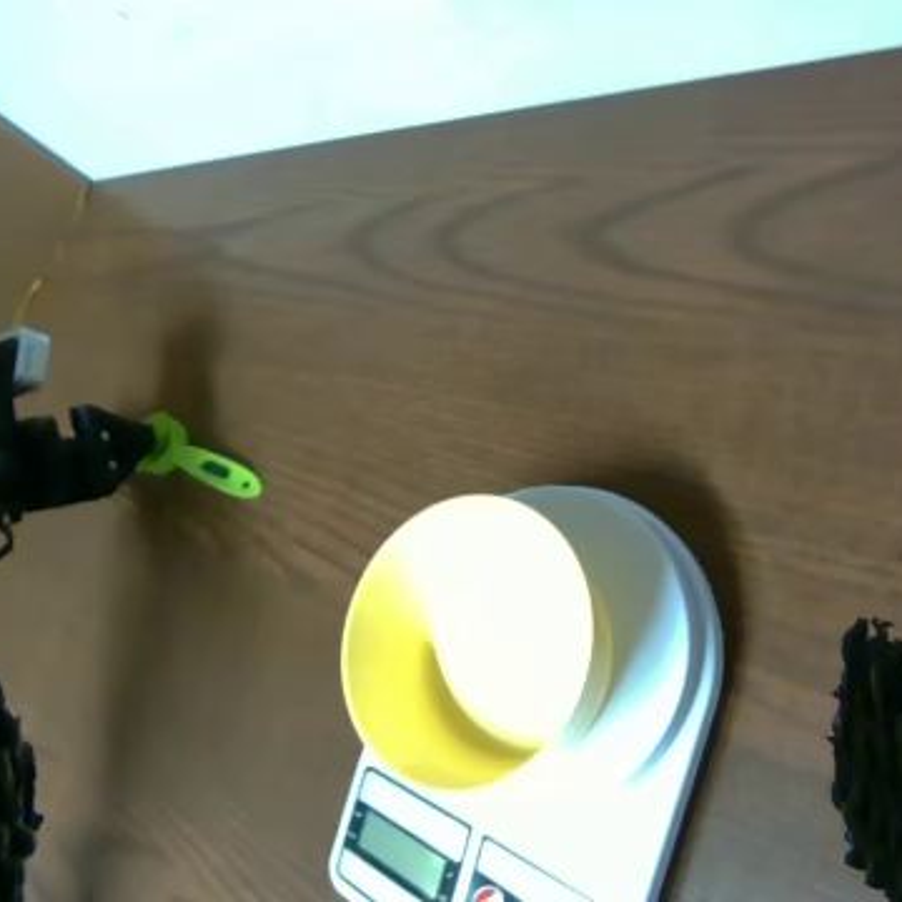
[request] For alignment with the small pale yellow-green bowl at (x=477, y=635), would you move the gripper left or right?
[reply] Right.
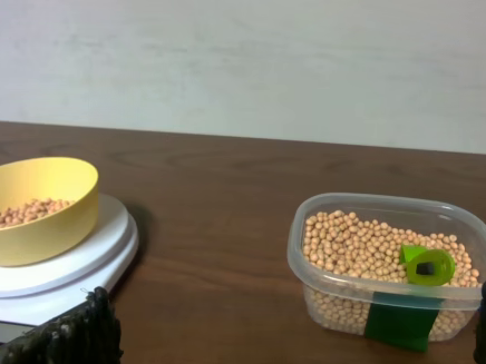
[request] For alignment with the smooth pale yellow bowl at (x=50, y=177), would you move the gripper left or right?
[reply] Left.
